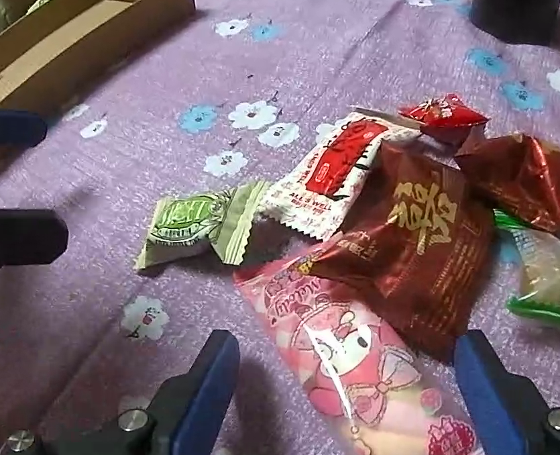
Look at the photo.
The camera is separated from the surface at 448,337 by 0.113 m.
The range from the camera to the surface at 383,286 is 0.115 m.
The surface at 475,347 lies at roughly 0.094 m from the camera.
In this photo, of the surface at 278,133 and the surface at 21,150, the one closer to the camera is the surface at 278,133.
The camera sees the surface at 552,15 at a depth of 0.186 m.
